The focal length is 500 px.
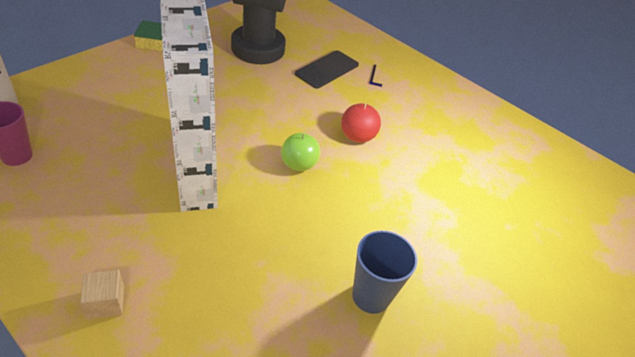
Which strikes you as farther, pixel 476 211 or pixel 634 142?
pixel 634 142

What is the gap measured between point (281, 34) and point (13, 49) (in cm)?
145.7

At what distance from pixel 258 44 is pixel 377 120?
1.135 ft

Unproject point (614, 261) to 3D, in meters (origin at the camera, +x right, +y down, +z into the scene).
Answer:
(0.501, 0.139, 0.839)

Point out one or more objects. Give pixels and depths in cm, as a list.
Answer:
- cube [102, 294]: 63.5 cm
- phone [326, 69]: 111.0 cm
- cup [13, 134]: 77.3 cm
- box [190, 100]: 64.4 cm

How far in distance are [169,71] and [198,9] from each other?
11.1cm

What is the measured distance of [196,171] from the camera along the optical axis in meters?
0.739

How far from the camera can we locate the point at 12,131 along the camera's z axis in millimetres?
767

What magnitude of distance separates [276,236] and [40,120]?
0.490 meters

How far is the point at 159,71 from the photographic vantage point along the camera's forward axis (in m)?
1.041

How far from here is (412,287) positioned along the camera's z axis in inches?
29.65

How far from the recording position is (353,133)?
36.44 inches

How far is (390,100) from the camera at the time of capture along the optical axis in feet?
3.516

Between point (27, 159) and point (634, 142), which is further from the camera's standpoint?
point (634, 142)

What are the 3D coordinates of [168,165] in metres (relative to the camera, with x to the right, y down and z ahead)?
(-0.258, -0.023, 0.862)

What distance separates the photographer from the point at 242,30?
110.2 centimetres

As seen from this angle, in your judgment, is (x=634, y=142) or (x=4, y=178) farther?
(x=634, y=142)

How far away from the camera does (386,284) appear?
0.636m
